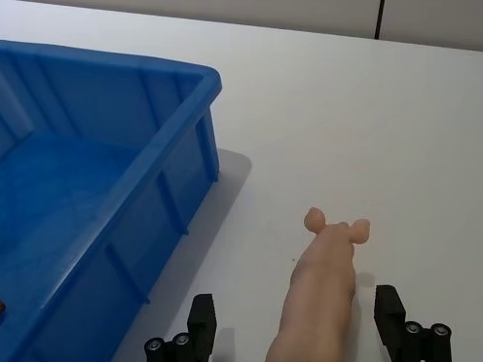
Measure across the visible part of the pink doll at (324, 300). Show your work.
Actual size ~ 2.7 cm
Endpoints: (287, 294), (353, 305)
Apparent size = sqrt((353 - 287)**2 + (305 - 294)**2) = 67 px
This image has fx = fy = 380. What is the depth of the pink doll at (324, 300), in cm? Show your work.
Depth = focal length * actual size / apparent size = 380 * 2.7 / 67 = 15.3 cm
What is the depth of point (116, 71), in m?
0.23
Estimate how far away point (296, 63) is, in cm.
36.5
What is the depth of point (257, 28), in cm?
41.4
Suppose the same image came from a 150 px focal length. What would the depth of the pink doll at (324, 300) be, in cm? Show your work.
Depth = focal length * actual size / apparent size = 150 * 2.7 / 67 = 6.0 cm
